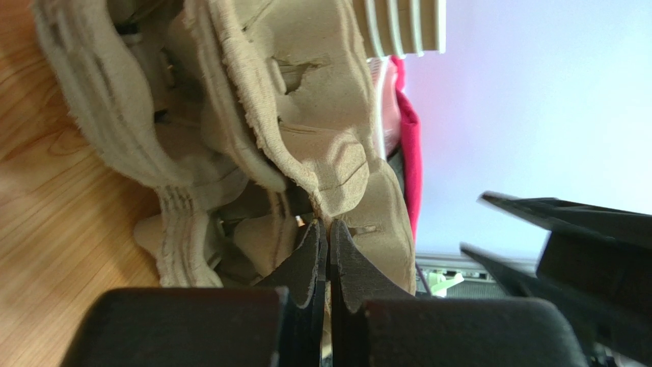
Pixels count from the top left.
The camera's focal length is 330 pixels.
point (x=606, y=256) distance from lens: 193 mm
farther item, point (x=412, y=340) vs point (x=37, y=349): Point (x=37, y=349)
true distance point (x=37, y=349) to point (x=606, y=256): 300 mm
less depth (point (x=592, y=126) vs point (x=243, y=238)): Point (x=243, y=238)
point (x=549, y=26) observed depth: 484 mm
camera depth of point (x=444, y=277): 847 mm
